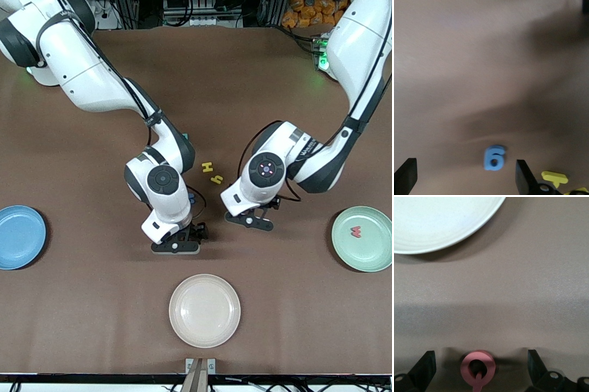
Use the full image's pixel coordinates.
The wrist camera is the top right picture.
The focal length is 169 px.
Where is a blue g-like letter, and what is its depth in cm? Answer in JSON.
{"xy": [494, 157], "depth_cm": 21.0}
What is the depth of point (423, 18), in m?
0.170
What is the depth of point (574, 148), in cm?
21.4
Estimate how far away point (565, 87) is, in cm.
19.1
